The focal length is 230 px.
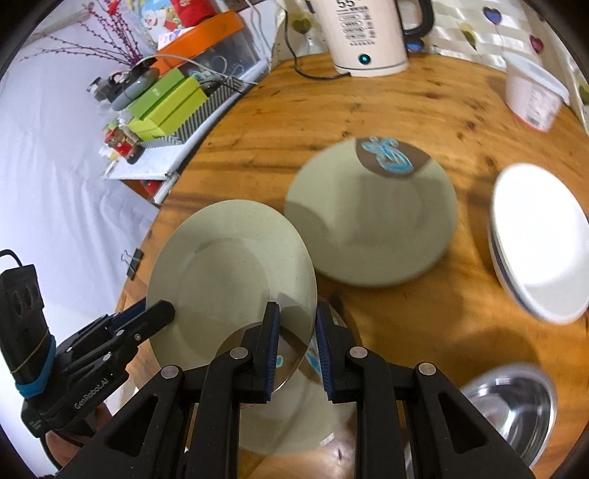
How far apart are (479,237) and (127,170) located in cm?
84.8

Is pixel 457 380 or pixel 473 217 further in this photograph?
pixel 473 217

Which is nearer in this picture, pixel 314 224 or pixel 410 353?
pixel 410 353

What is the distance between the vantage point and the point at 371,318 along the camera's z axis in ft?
0.513

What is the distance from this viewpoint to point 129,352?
0.110 metres

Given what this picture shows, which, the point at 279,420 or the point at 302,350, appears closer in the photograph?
the point at 302,350

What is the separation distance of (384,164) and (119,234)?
1.166 metres

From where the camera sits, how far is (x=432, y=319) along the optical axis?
0.453ft

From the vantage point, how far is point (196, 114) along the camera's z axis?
1.312 feet

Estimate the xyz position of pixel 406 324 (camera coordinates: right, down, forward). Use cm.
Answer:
(8.3, 5.4, 14.5)

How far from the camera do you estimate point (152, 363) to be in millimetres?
216

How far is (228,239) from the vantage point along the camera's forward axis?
0.534ft

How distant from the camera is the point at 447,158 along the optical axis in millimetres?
180

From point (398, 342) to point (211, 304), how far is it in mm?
139

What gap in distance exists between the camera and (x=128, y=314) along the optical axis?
15.2 cm

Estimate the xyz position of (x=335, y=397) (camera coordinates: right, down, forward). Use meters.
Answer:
(0.014, 0.049, 0.064)

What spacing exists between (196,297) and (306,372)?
0.101 metres

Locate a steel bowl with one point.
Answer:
[515, 409]
